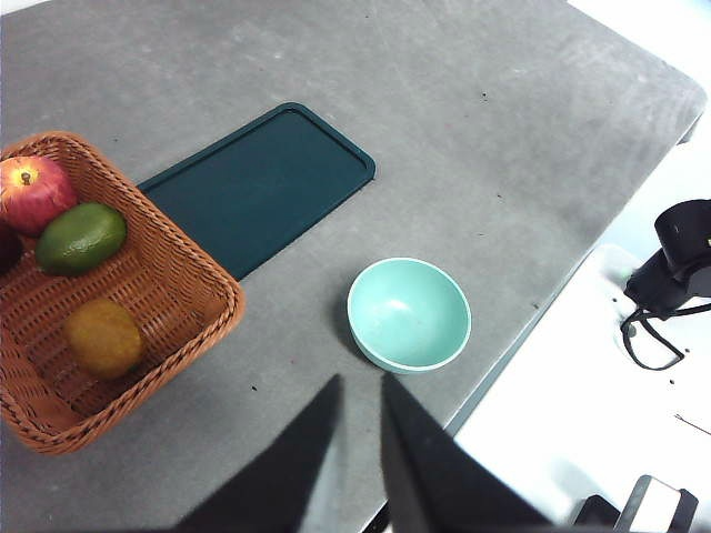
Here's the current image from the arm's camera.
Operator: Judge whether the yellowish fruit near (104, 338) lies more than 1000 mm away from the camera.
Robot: no
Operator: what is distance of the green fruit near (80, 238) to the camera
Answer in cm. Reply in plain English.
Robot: The distance between the lens and the green fruit near (80, 238) is 45.7 cm.
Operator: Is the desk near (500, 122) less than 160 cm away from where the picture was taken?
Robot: yes
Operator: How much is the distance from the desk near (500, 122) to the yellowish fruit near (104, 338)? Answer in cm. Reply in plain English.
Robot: A straight line from the desk near (500, 122) to the yellowish fruit near (104, 338) would be 58.5 cm long.
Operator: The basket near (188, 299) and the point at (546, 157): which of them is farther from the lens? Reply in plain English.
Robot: For the basket near (188, 299) versus the point at (546, 157), the deeper object is the point at (546, 157).
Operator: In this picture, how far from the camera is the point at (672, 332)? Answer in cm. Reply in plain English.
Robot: The z-distance from the camera to the point at (672, 332) is 57.5 cm.
